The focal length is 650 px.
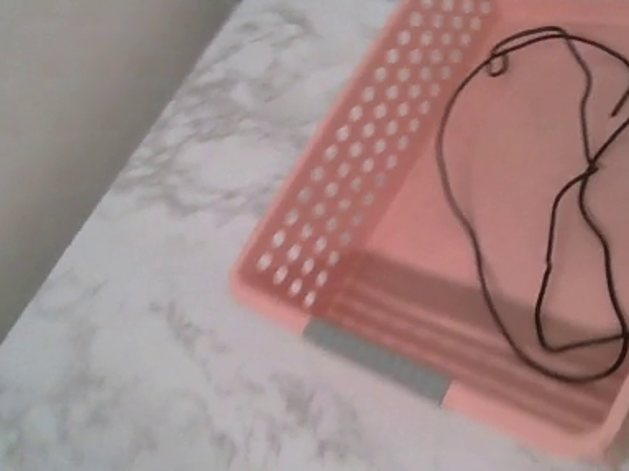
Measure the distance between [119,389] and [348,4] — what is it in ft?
1.213

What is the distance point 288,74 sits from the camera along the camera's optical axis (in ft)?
1.858

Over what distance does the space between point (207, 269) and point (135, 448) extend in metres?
0.136

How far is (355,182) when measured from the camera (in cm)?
40.2

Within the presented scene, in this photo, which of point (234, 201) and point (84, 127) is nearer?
point (234, 201)

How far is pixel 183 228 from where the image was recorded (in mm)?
529

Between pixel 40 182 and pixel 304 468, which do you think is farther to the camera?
pixel 40 182

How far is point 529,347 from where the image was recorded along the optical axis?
1.081 ft

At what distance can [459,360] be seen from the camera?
0.346 meters

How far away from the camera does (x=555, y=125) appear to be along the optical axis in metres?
0.392

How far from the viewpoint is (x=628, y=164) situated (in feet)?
1.157

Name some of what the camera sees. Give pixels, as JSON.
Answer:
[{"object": "black cable", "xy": [555, 209]}]

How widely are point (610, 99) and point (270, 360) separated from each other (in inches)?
10.39

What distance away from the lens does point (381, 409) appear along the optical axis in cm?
35.8

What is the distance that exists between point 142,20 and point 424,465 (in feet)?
1.740

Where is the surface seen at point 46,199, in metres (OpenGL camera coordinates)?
(-0.255, 0.033, -0.640)

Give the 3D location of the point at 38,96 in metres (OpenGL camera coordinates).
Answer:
(-0.250, 0.126, -0.615)

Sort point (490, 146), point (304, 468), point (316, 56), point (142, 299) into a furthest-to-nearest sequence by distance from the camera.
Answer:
1. point (316, 56)
2. point (142, 299)
3. point (490, 146)
4. point (304, 468)
